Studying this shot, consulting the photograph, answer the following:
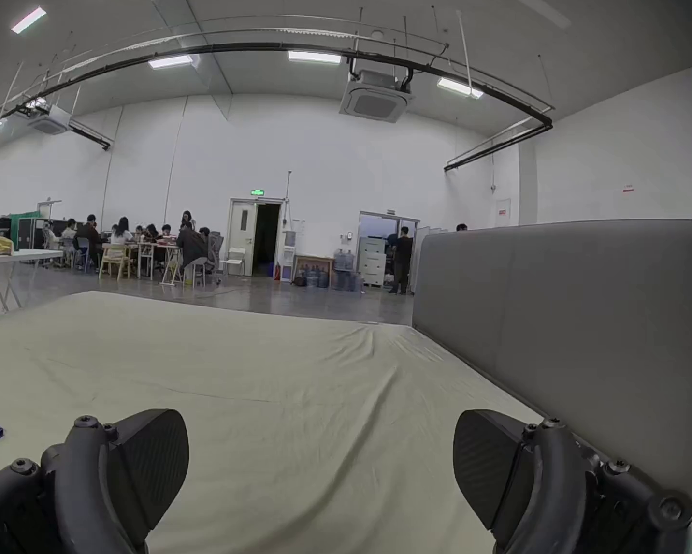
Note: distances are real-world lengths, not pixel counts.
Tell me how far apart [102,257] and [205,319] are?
5425 mm

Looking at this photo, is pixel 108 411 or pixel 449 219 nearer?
pixel 108 411

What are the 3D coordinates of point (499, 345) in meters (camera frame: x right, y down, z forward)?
(0.494, 0.214, 0.778)

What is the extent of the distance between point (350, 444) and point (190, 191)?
311.19 inches

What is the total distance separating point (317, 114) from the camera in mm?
6858

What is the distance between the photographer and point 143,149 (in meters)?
6.106

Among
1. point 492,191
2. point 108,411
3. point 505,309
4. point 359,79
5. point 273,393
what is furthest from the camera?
point 492,191

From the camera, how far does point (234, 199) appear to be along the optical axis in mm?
6780

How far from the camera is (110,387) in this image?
17.31 inches

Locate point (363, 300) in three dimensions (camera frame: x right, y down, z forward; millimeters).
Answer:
(359, 493, 5664)

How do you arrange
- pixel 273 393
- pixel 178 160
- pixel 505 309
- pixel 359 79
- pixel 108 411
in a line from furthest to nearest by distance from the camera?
1. pixel 178 160
2. pixel 359 79
3. pixel 505 309
4. pixel 273 393
5. pixel 108 411

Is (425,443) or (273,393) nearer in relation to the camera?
(425,443)

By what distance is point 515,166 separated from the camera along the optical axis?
675.7 cm

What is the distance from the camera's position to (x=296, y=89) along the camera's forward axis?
6366 mm

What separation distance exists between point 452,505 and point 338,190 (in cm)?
741.6

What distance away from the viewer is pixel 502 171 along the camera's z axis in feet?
24.222

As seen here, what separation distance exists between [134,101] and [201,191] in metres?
4.270

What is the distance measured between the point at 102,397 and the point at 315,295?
5.237 metres

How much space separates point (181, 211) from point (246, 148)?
2.504m

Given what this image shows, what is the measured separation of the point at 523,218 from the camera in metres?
6.732

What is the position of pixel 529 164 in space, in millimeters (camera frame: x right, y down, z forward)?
(5538, -3331, 6633)

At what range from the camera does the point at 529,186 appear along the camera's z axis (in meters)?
6.681

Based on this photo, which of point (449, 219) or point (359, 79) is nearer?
point (359, 79)
